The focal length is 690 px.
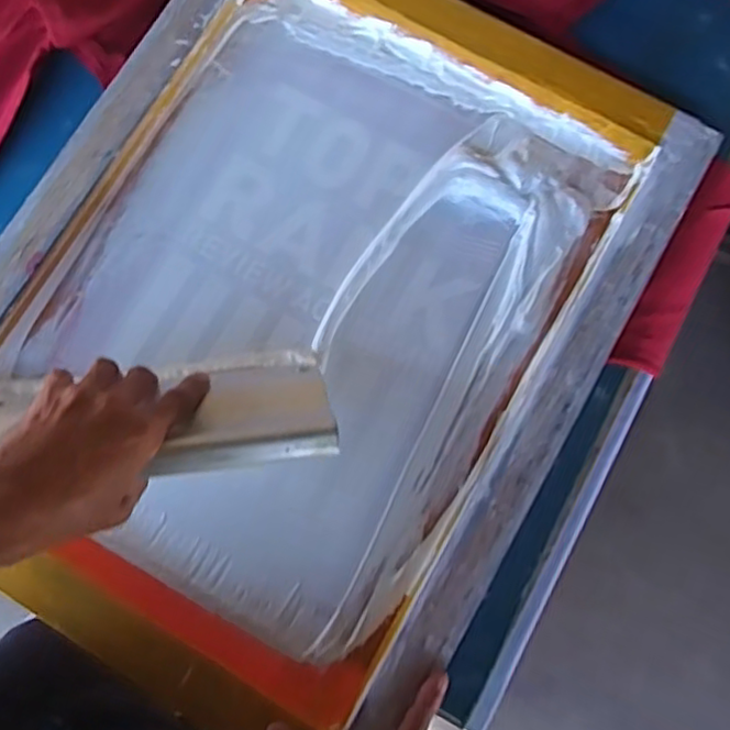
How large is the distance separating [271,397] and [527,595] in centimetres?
25.7

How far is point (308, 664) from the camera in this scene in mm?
511

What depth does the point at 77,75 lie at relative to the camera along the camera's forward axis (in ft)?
1.927

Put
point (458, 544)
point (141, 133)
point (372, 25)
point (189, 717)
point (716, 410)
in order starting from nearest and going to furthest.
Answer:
point (189, 717), point (458, 544), point (141, 133), point (372, 25), point (716, 410)

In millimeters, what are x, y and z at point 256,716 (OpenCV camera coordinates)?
(-76, 245, 468)

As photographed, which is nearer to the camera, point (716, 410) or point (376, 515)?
point (376, 515)

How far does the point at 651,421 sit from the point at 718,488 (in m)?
0.227

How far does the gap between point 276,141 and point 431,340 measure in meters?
0.220

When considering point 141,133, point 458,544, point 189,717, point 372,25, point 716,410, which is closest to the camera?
point 189,717

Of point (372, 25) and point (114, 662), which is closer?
point (114, 662)

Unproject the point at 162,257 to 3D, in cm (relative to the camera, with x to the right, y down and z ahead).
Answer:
(-17.2, -9.0, 56.5)

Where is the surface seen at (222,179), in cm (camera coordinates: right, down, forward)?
(-12.4, -15.9, 58.9)

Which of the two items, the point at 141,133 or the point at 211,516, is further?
the point at 141,133

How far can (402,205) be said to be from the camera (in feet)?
1.975

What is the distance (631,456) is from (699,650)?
1.479 feet

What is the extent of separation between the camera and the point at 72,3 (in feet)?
1.855

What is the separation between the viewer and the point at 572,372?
56.5 centimetres

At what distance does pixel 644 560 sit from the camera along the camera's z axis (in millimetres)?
1773

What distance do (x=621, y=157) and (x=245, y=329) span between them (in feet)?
1.161

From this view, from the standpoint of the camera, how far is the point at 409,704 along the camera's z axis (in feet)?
1.593

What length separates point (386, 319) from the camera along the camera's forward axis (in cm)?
58.0

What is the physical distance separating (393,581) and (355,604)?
0.034 metres

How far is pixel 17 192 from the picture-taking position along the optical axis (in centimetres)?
56.1
